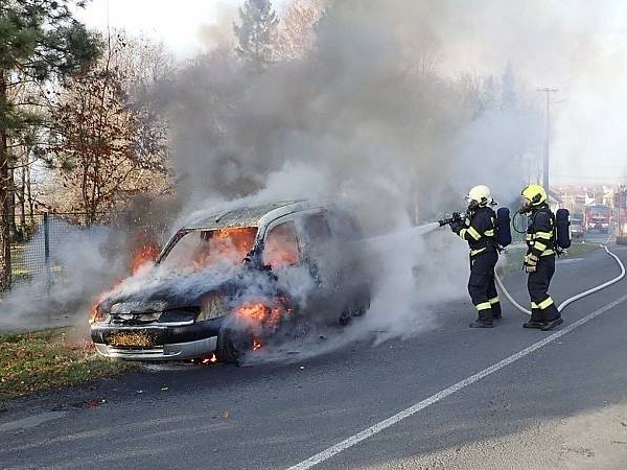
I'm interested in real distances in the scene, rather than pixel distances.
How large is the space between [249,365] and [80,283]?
6.47 metres

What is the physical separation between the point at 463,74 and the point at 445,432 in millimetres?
8899

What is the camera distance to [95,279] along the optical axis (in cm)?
1185

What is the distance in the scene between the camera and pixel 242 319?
665cm

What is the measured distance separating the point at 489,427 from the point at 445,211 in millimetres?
9099

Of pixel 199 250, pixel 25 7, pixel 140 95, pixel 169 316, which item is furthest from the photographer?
pixel 140 95

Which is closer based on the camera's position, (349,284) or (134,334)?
(134,334)

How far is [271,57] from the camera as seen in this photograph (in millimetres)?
11864

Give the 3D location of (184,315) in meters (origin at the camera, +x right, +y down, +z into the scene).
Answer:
(-1.26, 0.79, 6.21)

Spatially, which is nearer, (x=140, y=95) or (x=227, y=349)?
(x=227, y=349)

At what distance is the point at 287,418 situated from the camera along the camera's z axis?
4.73 m

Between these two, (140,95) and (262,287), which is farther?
(140,95)

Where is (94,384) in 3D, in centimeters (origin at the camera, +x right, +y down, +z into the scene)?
(-212, 146, 617)

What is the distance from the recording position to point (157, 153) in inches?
508

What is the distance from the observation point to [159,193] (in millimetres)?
12561

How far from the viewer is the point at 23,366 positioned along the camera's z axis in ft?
23.2

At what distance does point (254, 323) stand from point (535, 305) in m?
3.51

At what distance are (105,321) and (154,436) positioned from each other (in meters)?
2.25

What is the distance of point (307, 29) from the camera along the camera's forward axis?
38.7ft

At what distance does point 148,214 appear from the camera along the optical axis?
12.4 m

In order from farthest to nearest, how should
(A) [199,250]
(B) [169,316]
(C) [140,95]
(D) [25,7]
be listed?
(C) [140,95], (D) [25,7], (A) [199,250], (B) [169,316]

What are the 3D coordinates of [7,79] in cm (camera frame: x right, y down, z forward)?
(-516, -262, 1078)

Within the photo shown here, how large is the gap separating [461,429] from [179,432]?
1994 millimetres
